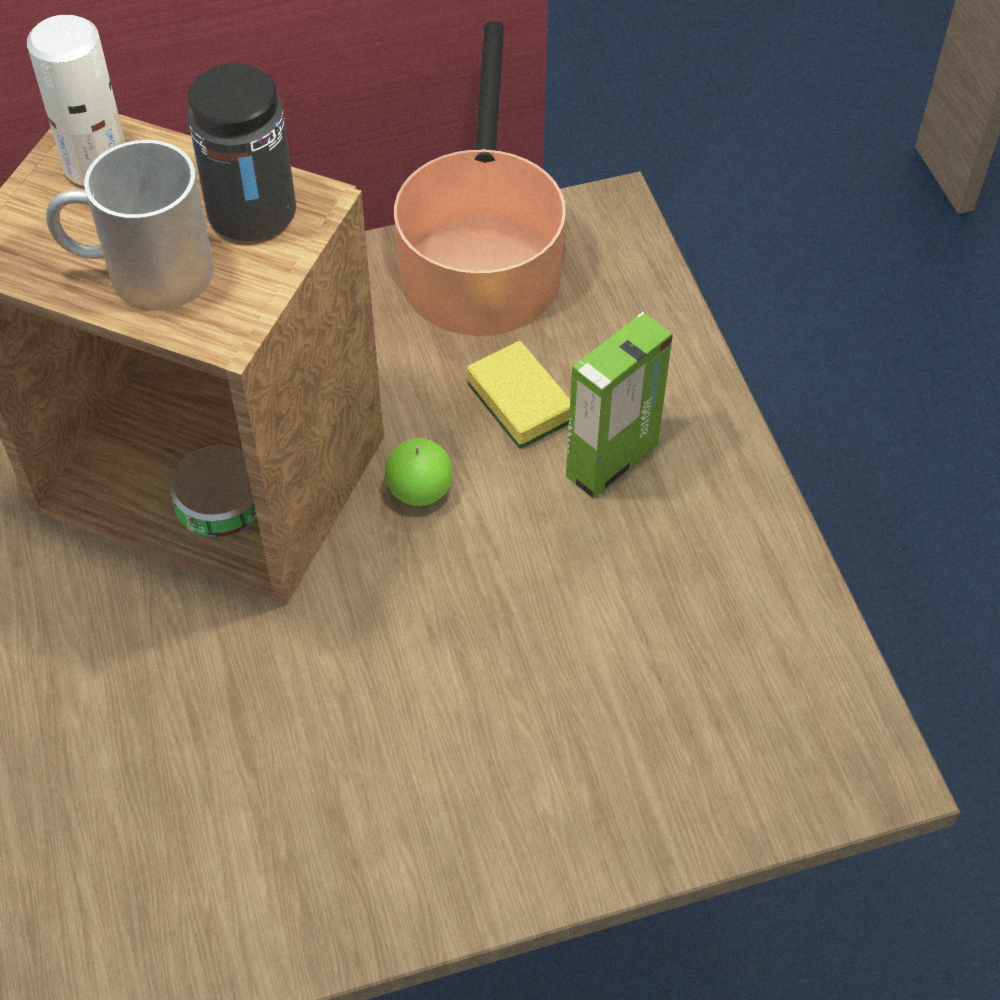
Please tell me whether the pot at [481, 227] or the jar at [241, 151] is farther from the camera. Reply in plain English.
The pot is the farther one.

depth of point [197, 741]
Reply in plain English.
Around 4.6 ft.

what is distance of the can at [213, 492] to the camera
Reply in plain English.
I'd say 4.9 ft.

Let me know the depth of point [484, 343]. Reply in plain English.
Roughly 5.5 ft from the viewpoint.

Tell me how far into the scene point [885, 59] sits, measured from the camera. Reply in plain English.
It's roughly 10.3 ft from the lens.

